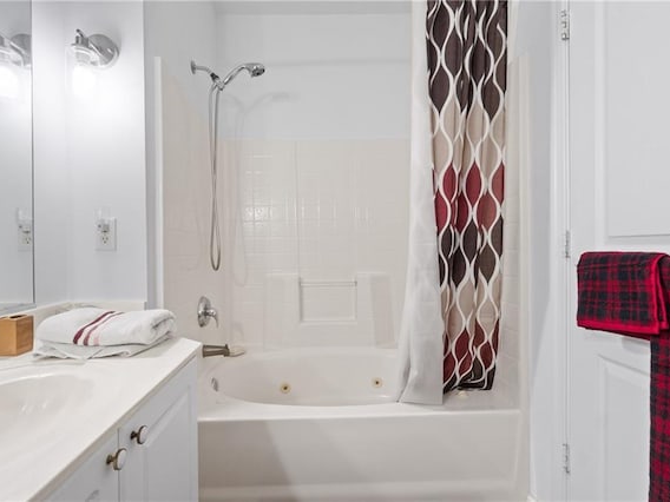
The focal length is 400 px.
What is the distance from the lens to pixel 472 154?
155cm

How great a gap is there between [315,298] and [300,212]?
52 cm

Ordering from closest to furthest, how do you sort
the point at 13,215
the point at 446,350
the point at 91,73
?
the point at 13,215
the point at 91,73
the point at 446,350

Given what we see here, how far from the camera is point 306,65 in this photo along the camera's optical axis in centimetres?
242

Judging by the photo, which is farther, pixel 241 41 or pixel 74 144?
pixel 241 41

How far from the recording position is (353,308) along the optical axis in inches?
94.7

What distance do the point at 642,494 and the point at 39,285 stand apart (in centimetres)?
180

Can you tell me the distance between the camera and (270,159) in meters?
2.40

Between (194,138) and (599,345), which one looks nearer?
(599,345)

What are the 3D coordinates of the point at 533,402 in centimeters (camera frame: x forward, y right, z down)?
(149, 72, 55)

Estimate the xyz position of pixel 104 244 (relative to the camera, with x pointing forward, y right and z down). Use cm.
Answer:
(134, -78, -2)

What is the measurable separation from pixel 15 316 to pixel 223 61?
192cm

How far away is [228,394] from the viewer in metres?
1.98

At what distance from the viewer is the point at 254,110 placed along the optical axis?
2395 mm

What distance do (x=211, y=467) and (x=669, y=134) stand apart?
1627 millimetres

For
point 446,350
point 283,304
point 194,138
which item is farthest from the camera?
point 283,304

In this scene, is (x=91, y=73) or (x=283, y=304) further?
(x=283, y=304)

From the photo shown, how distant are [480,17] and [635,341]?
1236 millimetres

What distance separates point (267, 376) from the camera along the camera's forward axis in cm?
221

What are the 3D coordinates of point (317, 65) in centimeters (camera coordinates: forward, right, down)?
(243, -11, -112)

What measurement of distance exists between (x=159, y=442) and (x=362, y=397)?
5.27 feet

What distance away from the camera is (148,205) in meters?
1.36

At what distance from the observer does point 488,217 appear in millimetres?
1576
